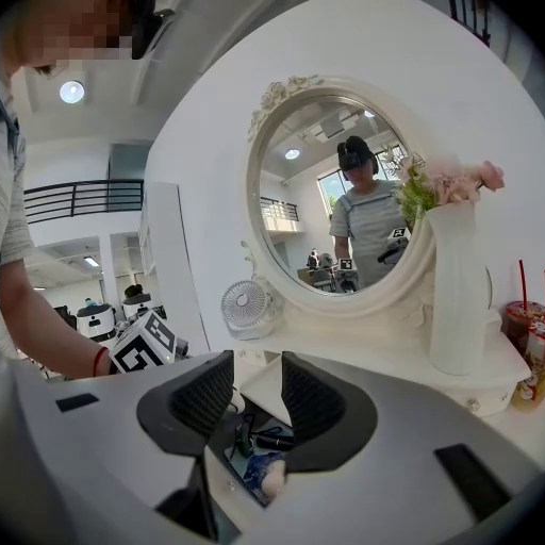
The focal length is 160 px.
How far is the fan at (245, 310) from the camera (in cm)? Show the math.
Physical size: about 16.2 cm
Edge pixels: (224, 318), (272, 301)
Size in pixels = sqrt((272 - 224)^2 + (318 - 301)^2) = 51 px
Distance from the camera = focal length * physical size / size in pixels = 160 * 16.2 / 51 = 50.8 cm
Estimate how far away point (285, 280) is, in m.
0.48
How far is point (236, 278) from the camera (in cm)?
74.2
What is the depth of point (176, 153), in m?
1.20
